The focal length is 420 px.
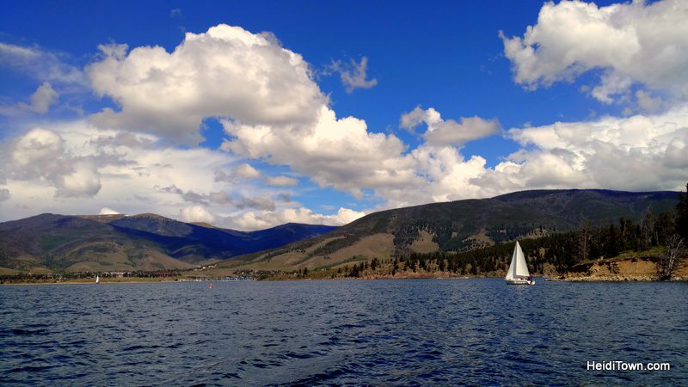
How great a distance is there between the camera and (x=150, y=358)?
42.4 metres

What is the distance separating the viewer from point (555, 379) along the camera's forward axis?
102ft

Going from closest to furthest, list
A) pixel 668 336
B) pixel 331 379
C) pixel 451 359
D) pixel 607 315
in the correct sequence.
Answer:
1. pixel 331 379
2. pixel 451 359
3. pixel 668 336
4. pixel 607 315

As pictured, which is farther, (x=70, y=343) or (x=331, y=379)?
(x=70, y=343)

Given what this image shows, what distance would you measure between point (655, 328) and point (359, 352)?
37.7 metres

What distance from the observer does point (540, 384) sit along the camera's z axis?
1169 inches

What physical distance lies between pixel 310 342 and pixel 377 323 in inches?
728

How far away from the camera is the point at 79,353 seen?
45.9 meters

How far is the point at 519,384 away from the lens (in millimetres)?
29984

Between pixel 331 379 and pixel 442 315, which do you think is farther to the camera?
pixel 442 315

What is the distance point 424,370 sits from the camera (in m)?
35.2

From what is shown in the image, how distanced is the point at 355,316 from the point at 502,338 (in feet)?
107

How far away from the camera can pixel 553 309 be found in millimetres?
79375

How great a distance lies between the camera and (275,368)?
3706 centimetres

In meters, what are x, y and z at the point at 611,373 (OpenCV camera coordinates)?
(20.42, 13.73, 32.28)

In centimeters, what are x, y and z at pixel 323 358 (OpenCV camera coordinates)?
(-195, 1592, 4094)

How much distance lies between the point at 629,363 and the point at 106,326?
72086mm

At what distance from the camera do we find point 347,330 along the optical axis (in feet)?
193

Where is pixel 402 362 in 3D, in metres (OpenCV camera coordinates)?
(5.23, 15.24, 38.19)

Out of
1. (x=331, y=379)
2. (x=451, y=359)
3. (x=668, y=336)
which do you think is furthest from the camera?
(x=668, y=336)

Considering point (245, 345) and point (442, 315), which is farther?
point (442, 315)

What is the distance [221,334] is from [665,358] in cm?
4924

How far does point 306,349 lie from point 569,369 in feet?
82.2
